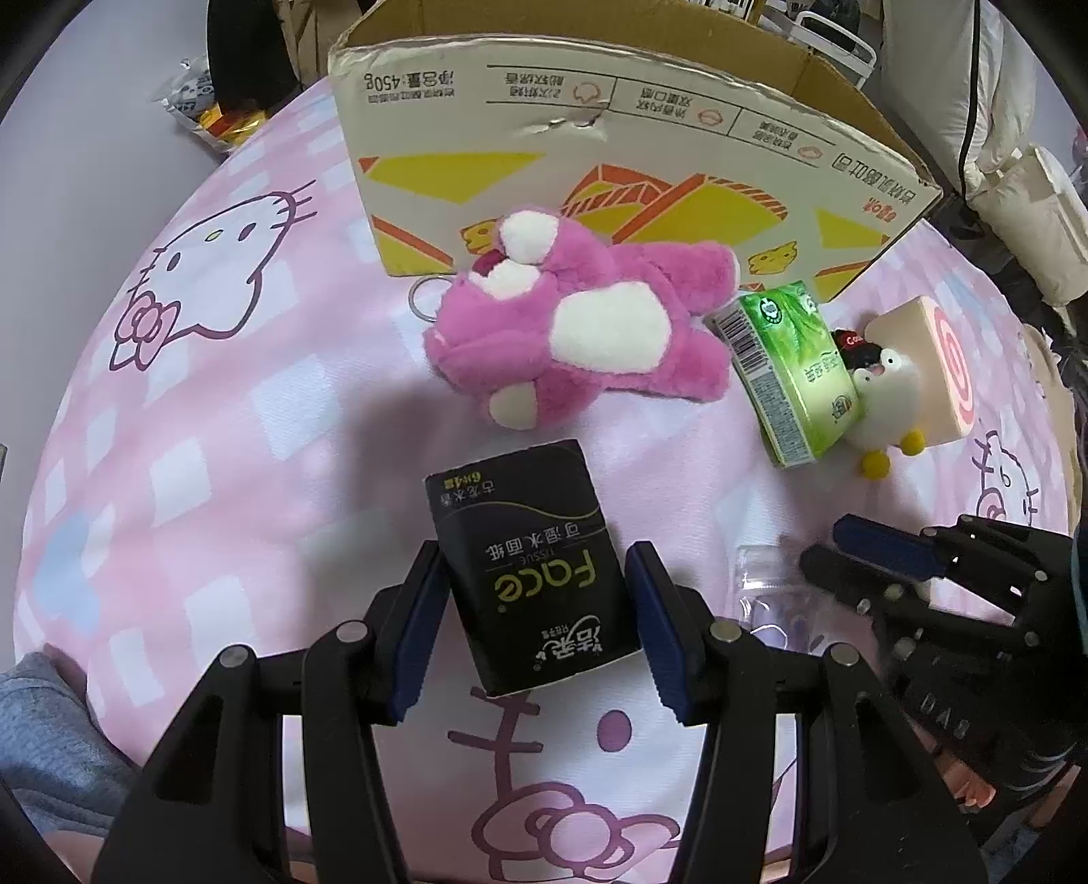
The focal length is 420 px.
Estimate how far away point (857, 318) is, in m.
0.20
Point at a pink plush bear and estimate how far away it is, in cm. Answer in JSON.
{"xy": [579, 334], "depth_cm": 13.5}
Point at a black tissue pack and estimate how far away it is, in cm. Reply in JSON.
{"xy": [530, 565], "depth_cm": 10.4}
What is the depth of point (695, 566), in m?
0.15
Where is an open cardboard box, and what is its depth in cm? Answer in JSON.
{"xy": [613, 137], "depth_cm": 10.4}
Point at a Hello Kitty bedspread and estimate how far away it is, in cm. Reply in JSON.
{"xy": [203, 409], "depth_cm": 14.7}
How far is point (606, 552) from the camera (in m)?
0.11
